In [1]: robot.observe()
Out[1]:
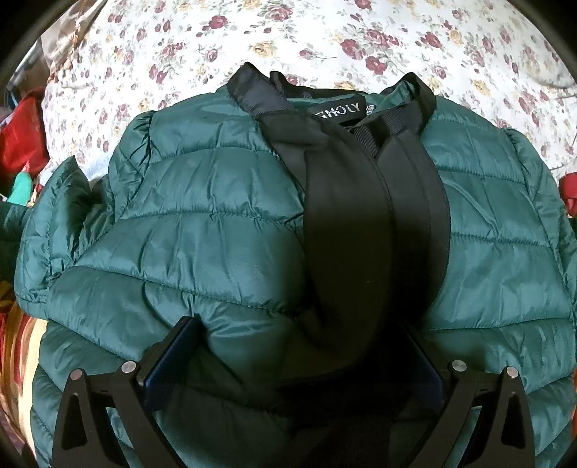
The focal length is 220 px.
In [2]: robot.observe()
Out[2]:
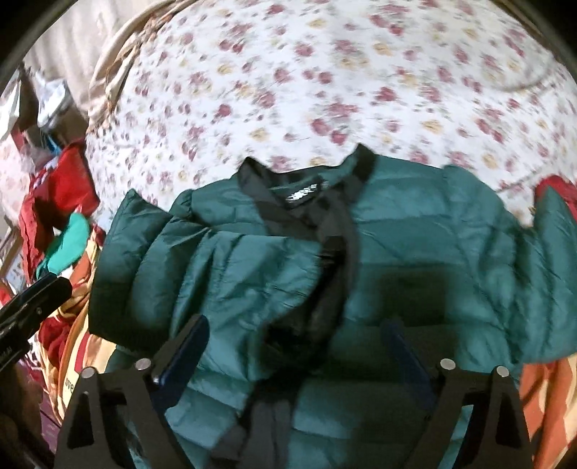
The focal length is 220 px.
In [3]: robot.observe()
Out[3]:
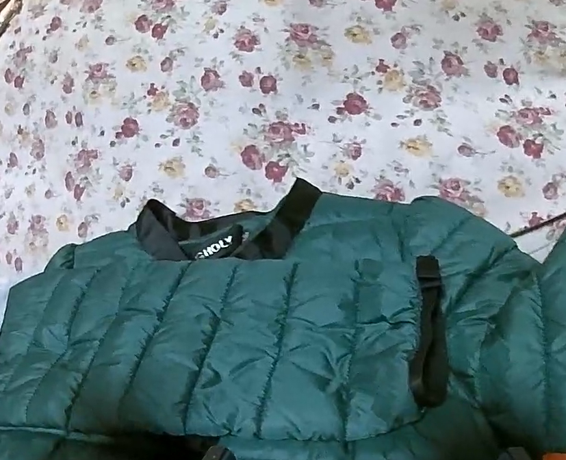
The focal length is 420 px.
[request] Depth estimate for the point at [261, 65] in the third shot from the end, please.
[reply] 0.170 m.
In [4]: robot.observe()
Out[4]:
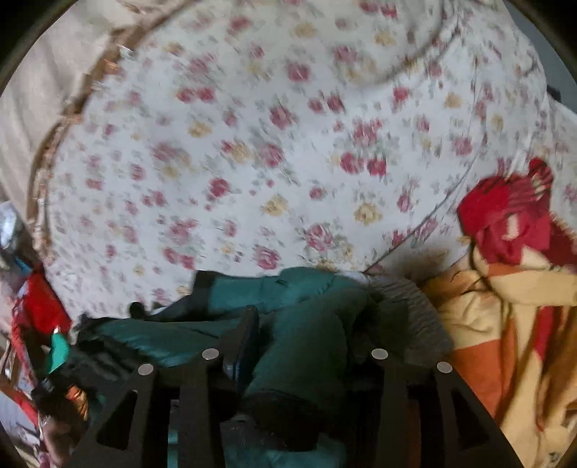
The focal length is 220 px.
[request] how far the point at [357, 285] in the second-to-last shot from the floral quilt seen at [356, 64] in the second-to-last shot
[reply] It comes to 0.260 m.
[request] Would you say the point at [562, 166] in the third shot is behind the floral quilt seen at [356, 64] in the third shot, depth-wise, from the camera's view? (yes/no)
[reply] No
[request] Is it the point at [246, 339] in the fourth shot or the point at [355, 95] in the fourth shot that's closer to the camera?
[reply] The point at [246, 339] in the fourth shot, I think.
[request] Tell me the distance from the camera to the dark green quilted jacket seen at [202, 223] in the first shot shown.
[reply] The camera is 0.123 m from the dark green quilted jacket seen at [202, 223] in the first shot shown.
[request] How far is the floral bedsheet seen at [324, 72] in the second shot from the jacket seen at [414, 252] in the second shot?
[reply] Around 0.275 m, point to point.
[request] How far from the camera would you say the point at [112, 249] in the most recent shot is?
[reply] It's about 0.312 m away.
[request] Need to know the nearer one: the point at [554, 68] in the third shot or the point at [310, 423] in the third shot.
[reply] the point at [310, 423] in the third shot
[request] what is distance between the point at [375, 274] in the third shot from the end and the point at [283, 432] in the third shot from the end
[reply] That's roughly 0.153 m.
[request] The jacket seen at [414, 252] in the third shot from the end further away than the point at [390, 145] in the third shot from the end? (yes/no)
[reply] No
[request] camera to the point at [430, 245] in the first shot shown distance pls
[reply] I'd say 0.098 m.
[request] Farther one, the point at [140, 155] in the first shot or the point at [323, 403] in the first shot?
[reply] The point at [140, 155] in the first shot, it's more distant.
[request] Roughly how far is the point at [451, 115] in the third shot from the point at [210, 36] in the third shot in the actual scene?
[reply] Roughly 0.278 m.
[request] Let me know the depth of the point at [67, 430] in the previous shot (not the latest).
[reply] Somewhere near 0.254 m.
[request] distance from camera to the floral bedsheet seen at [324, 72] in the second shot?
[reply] The floral bedsheet seen at [324, 72] in the second shot sits about 0.238 m away.
